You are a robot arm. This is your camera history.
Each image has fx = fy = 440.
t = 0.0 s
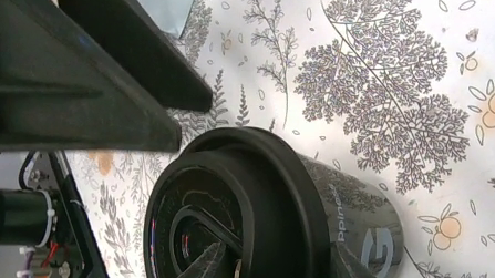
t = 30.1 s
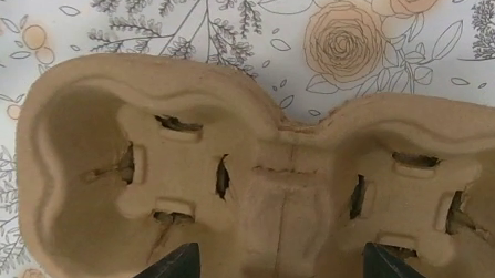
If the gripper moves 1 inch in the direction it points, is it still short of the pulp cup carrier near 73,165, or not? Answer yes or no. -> Yes.
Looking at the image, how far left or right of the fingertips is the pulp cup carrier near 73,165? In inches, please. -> 3.3 inches to the left or so.
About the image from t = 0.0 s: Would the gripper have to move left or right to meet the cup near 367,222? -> My answer: right.
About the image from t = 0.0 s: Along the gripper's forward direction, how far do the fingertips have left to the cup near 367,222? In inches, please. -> 1.0 inches in the pointing direction.
